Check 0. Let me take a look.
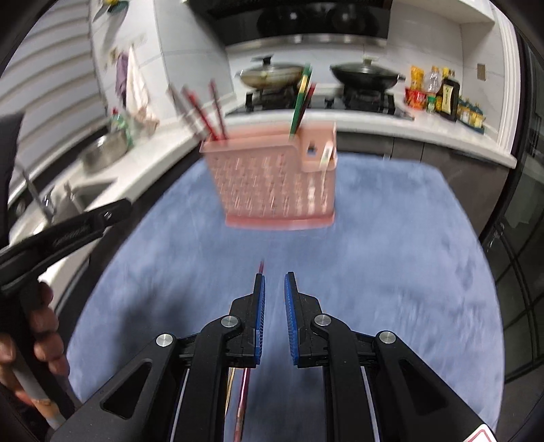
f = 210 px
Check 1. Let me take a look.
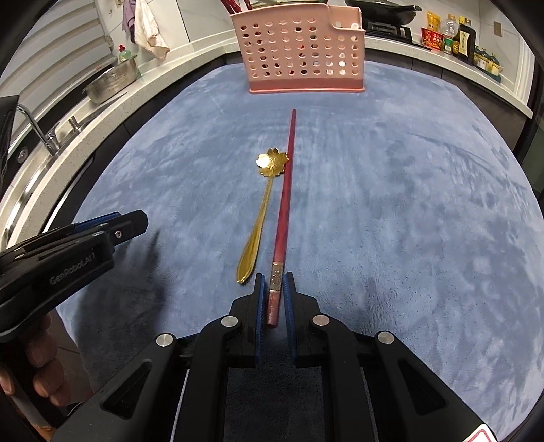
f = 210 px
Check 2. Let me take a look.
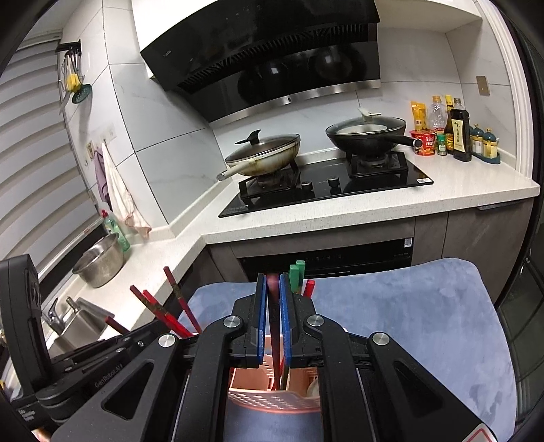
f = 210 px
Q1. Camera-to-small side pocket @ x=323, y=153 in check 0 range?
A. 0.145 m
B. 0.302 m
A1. B.

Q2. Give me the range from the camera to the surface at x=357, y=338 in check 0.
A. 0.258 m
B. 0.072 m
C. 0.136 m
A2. B.

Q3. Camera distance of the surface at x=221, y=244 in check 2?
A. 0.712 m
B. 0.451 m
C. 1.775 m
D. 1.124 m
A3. A.

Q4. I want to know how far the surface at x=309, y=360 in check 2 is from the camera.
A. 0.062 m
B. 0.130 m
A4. A.

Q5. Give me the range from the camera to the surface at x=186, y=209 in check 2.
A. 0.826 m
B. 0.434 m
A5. A.

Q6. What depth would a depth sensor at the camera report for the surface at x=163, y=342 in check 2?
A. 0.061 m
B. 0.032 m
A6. A.

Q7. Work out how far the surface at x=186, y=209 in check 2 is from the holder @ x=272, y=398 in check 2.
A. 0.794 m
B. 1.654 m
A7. A.

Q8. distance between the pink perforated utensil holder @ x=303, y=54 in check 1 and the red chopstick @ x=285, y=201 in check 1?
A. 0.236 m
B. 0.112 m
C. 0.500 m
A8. A.

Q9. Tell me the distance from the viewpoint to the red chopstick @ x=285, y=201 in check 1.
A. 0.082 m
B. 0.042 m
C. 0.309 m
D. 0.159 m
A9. D.

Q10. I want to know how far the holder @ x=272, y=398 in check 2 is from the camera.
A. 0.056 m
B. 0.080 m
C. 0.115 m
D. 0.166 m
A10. D.

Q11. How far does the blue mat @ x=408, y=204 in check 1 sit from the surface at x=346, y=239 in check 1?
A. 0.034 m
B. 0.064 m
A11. B.

